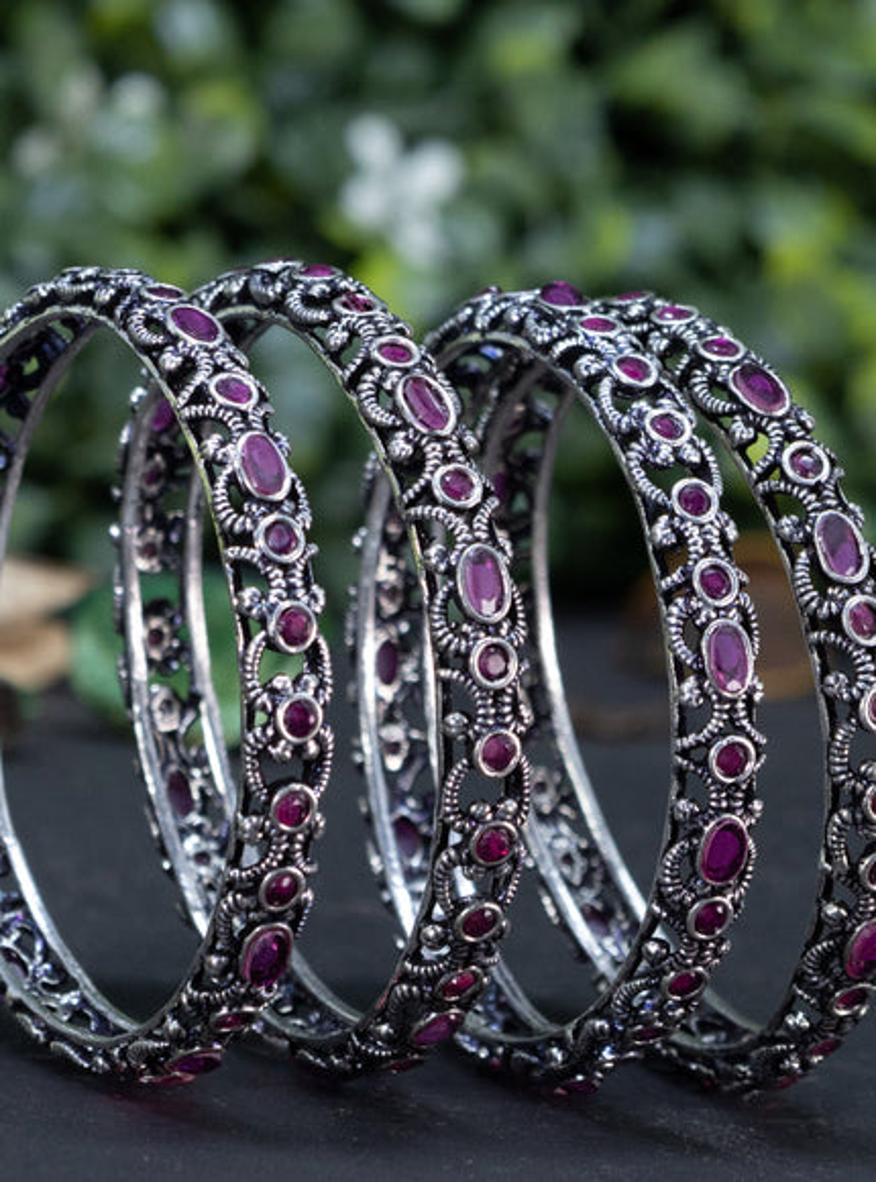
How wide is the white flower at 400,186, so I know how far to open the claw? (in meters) 0.028 m
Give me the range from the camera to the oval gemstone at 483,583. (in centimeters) 23.9 cm
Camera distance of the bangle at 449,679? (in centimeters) 23.8 cm
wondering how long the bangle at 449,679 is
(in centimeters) 6.9 cm
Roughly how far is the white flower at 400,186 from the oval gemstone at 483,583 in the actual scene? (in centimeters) 24.2 cm
